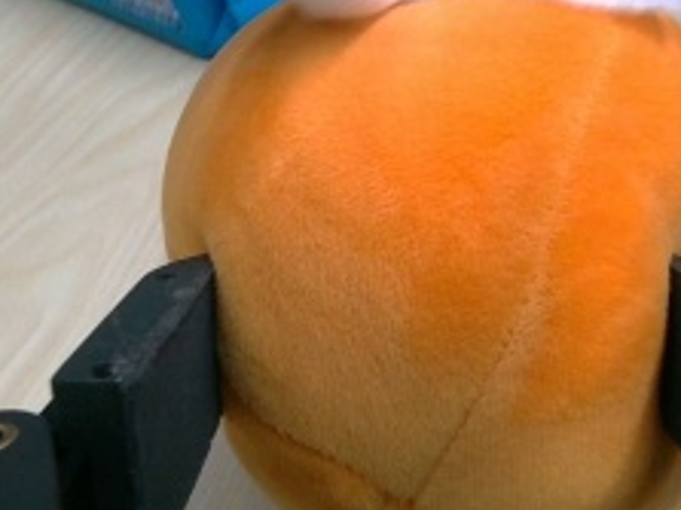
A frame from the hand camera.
Q1. If I'm looking through this camera, how far away is the ball at x=465, y=267 (mm)?
A1. 75 mm

Q2. Range to pixel x=59, y=4 (mm)?
A2. 308 mm

Q3. In the actual world, pixel x=172, y=487 is how far from pixel x=432, y=419 (mm)?
A3. 31 mm

Q4. What's the camera's distance to pixel x=432, y=419 (mm)?
A4. 78 mm

Q5. Say the depth of pixel x=172, y=487. Use mm.
A5. 78 mm

